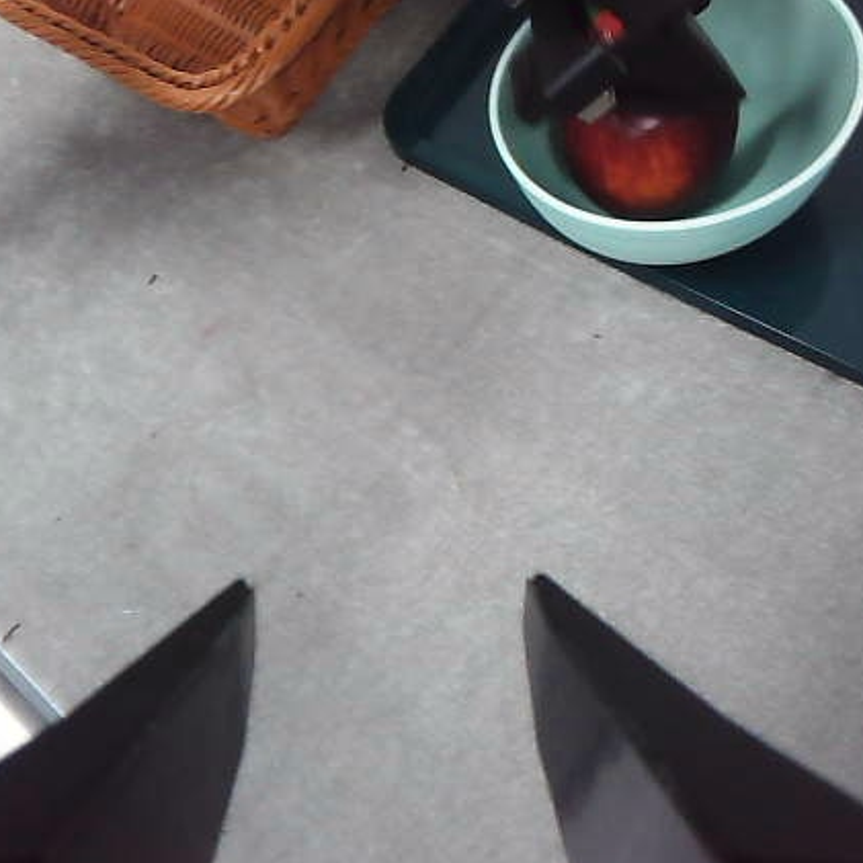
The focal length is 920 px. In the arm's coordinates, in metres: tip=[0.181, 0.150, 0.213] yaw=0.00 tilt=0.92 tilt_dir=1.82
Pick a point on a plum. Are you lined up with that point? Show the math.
Plum: at (646, 152)
Spot straight below the gripper: (579, 779)
Gap right in the picture ≈ 0.048 m
Gap up in the picture ≈ 0.182 m
Picture right, in the arm's axes = (cos(yaw), sin(yaw)) = (cos(0.00), sin(0.00)) = (1.000, 0.000)
Picture up, in the arm's axes = (-sin(yaw), cos(yaw)) = (0.000, 1.000)
Move = gap right × picture right + gap up × picture up = 0.048 × (1.000, 0.000) + 0.182 × (0.000, 1.000) = (0.048, 0.182) m
Goal = tip + move = (0.181, 0.150) + (0.048, 0.182) = (0.229, 0.332) m
Distance to move = √(0.048² + 0.182²) = 0.188 m
Lined up (within 0.02 m)? 0.188 ≥ 0.02, so no
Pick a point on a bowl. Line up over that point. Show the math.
Bowl: at (800, 64)
Spot straight below the gripper: (579, 779)
Gap right in the picture ≈ 0.105 m
Gap up in the picture ≈ 0.224 m
Picture right, in the arm's axes = (cos(yaw), sin(yaw)) = (cos(0.00), sin(0.00)) = (1.000, 0.000)
Picture up, in the arm's axes = (-sin(yaw), cos(yaw)) = (0.000, 1.000)
Move = gap right × picture right + gap up × picture up = 0.105 × (1.000, 0.000) + 0.224 × (0.000, 1.000) = (0.105, 0.224) m
Goal = tip + move = (0.181, 0.150) + (0.105, 0.224) = (0.286, 0.374) m
Distance to move = √(0.105² + 0.224²) = 0.247 m
Lined up to begin with (within 0.02 m)? 0.247 ≥ 0.02, so no
